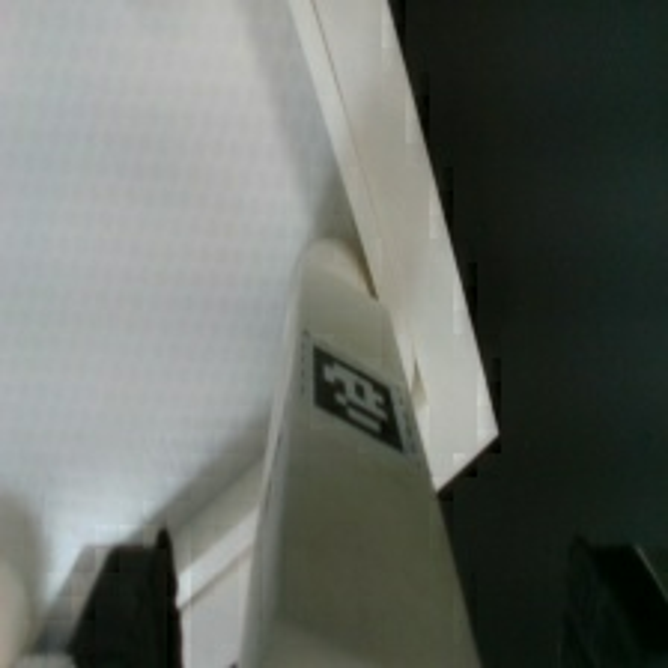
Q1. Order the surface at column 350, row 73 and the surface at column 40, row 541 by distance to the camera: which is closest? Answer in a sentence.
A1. The surface at column 350, row 73 is closest.

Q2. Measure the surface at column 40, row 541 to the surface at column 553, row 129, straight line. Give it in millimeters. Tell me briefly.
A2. approx 230 mm

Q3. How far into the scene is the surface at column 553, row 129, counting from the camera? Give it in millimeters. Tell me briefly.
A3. Maybe 183 mm.

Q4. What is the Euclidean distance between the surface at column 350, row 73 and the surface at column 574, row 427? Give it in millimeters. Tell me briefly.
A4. Somewhere around 133 mm.

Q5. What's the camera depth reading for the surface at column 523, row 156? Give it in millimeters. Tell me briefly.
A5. Somewhere near 184 mm.

